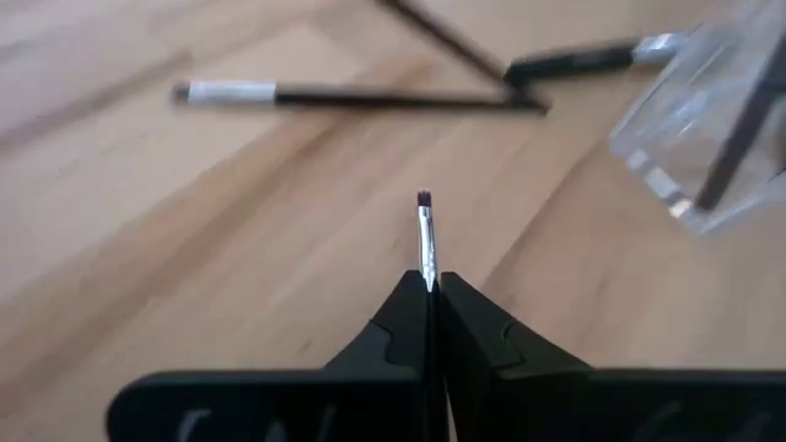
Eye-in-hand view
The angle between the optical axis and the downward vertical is 32 deg.
